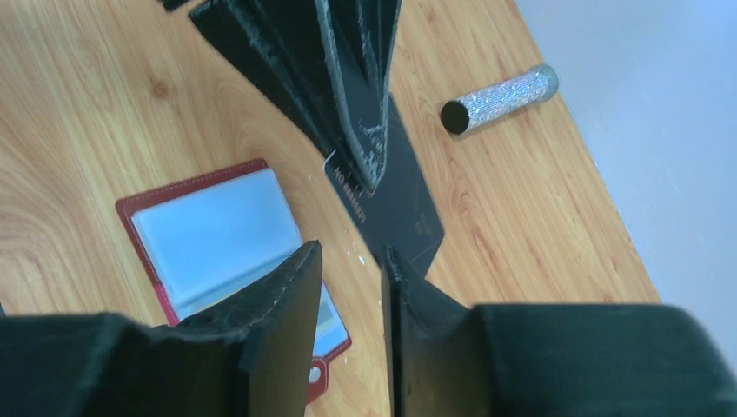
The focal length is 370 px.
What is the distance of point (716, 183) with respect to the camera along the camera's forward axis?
1.658 feet

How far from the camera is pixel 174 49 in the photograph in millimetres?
276

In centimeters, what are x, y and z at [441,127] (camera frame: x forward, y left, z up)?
(42.0, -8.7, 8.9)

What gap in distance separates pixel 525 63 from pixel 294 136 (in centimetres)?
43.7

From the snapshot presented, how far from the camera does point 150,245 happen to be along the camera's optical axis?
22.0cm

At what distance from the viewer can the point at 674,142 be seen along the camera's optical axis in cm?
52.4

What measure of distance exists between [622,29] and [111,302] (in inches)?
26.66

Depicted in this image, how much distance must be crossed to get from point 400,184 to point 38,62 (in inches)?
9.37

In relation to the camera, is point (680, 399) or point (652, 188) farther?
point (652, 188)

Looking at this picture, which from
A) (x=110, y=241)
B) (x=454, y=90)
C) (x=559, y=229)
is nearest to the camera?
(x=110, y=241)

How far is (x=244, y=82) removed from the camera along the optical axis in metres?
0.300

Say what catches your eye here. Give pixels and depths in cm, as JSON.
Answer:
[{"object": "dark card", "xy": [404, 200], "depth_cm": 16.4}, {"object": "card holder", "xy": [209, 226], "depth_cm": 24.3}, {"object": "table", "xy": [104, 112], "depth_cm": 23.8}, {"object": "tube", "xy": [503, 95], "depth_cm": 43.8}]

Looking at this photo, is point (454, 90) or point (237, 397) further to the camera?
point (454, 90)

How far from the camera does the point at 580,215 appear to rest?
53.2 cm

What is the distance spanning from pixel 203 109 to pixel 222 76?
0.035 meters

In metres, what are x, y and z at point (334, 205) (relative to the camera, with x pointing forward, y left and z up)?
(0.313, 0.026, 0.001)

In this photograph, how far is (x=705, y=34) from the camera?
1.541ft

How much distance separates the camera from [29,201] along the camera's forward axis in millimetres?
205
